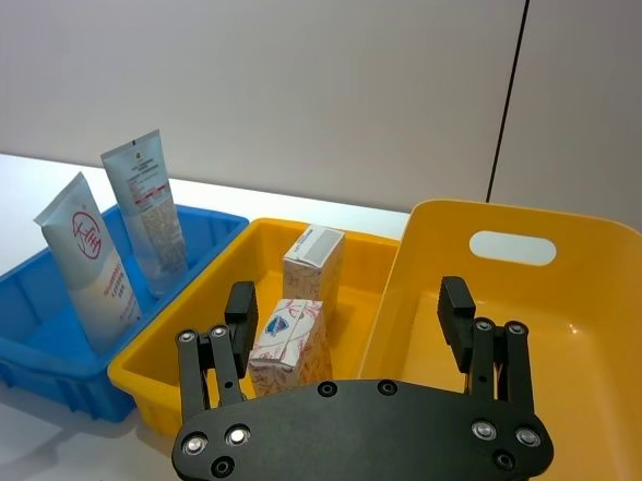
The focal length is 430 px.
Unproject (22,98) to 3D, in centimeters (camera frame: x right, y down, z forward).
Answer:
(-51.0, -24.3, 74.1)

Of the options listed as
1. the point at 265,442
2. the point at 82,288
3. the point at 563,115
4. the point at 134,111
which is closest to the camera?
the point at 265,442

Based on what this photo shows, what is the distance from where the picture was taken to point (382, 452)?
0.103m

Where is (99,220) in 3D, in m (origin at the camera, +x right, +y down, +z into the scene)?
(-0.174, -0.015, 0.341)

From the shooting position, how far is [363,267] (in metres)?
0.460

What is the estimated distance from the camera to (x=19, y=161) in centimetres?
78.5

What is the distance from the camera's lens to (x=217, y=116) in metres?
0.633

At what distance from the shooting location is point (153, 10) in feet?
1.874

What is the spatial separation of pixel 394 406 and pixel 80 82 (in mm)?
750

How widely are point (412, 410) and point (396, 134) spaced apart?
1.573 feet

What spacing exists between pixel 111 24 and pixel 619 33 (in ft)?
2.037

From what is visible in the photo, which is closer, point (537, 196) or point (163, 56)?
point (537, 196)

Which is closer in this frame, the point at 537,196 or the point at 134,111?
the point at 537,196

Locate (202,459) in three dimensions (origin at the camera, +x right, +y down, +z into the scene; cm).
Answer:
(-2.9, 5.4, 10.6)

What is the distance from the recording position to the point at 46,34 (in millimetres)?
649

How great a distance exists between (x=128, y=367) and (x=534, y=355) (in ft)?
1.162

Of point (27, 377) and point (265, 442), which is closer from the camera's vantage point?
point (265, 442)

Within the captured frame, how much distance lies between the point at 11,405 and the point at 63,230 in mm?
181

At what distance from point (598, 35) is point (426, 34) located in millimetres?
169

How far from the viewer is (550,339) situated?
41.2 centimetres

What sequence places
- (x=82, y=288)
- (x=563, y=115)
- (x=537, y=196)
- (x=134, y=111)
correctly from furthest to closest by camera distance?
(x=134, y=111)
(x=537, y=196)
(x=563, y=115)
(x=82, y=288)

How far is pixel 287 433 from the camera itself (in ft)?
0.360

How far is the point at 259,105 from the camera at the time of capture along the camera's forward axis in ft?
1.961
